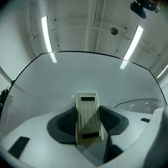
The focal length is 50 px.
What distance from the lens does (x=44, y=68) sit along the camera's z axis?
0.245 m

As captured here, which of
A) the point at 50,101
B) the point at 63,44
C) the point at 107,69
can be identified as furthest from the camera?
the point at 63,44

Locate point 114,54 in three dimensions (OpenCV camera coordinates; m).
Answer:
(1.400, -1.341, 1.834)

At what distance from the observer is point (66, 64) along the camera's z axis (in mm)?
267

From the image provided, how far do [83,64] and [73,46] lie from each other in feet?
6.967

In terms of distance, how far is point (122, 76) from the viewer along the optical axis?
22.6cm

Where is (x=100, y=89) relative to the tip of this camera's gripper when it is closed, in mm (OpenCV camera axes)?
(48, -32, 70)

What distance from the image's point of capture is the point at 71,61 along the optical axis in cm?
28.8

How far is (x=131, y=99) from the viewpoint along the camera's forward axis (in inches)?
5.93

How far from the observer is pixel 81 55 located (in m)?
0.334

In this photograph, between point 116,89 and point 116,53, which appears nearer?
point 116,89

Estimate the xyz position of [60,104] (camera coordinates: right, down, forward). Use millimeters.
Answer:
(-77, 65, 146)

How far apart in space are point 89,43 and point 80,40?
1.193ft

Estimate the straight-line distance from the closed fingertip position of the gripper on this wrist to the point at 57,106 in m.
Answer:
0.105

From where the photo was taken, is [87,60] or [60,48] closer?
[87,60]

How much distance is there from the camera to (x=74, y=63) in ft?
0.891

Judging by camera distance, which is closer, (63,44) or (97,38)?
(97,38)

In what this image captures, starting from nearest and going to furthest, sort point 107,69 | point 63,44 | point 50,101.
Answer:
1. point 50,101
2. point 107,69
3. point 63,44

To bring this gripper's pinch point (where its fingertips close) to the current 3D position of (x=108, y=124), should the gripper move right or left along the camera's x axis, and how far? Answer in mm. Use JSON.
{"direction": "right", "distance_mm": 22}

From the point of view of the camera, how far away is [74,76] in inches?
8.42

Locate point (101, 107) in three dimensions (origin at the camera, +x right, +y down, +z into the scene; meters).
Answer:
(0.032, 0.044, 0.082)

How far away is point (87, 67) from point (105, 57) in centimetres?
21.2

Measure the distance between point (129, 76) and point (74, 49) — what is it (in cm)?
229.3

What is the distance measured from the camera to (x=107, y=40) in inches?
54.86

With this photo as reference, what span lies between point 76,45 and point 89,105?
90.87 inches

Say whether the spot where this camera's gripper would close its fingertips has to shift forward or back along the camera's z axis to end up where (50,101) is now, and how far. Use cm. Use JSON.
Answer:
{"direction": "forward", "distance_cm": 3.8}

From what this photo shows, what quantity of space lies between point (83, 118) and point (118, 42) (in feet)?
8.338
